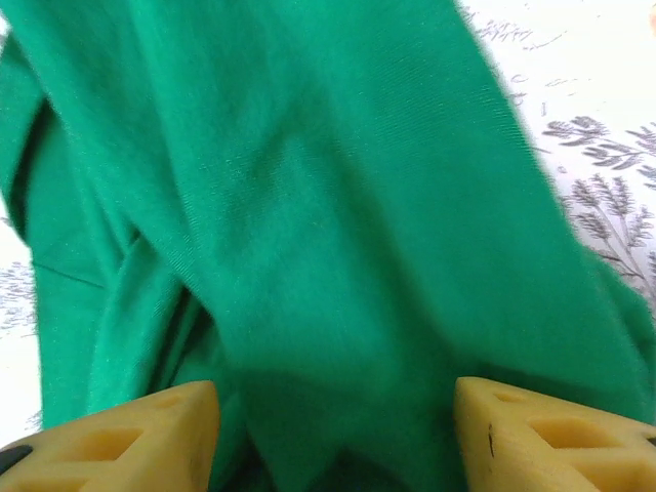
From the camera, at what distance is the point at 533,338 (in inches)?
3.58

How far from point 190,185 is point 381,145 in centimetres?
4.7

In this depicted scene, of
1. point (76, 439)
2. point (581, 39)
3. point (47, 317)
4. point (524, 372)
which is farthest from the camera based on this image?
point (581, 39)

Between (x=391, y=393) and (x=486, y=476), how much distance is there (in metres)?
0.027

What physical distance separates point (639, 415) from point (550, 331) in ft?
0.077

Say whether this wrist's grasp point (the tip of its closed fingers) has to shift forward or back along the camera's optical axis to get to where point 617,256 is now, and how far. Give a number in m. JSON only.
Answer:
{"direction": "forward", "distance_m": 0.097}

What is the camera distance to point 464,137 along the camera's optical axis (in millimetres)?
92

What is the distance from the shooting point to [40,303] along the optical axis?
189 millimetres

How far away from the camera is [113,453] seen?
72mm

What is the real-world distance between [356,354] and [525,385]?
0.040 metres

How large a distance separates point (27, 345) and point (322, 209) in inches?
7.74

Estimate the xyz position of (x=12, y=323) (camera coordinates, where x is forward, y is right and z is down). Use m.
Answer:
(0.207, -0.166, 0.041)

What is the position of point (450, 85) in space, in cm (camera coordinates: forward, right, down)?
(9.1, 2.7, -3.7)

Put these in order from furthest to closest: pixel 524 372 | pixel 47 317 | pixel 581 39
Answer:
1. pixel 581 39
2. pixel 47 317
3. pixel 524 372

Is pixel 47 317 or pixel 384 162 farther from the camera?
pixel 47 317

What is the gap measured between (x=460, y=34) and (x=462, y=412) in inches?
3.36

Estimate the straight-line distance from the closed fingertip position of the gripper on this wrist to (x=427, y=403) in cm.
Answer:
2.3

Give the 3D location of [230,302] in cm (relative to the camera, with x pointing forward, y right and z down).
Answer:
(9.6, -2.4, 1.4)

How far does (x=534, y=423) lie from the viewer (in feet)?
0.229

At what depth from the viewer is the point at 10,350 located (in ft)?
0.667

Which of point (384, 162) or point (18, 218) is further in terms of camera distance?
point (18, 218)

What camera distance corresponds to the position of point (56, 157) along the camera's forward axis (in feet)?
0.633

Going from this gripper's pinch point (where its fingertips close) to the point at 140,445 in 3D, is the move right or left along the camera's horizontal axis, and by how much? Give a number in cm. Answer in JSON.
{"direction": "left", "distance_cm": 3.2}

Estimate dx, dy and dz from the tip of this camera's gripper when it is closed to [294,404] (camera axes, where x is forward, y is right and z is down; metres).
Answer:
(0.004, -0.010, 0.003)

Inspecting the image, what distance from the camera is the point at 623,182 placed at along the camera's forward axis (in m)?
0.199

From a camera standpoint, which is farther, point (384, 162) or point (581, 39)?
point (581, 39)

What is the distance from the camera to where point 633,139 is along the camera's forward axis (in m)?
0.204
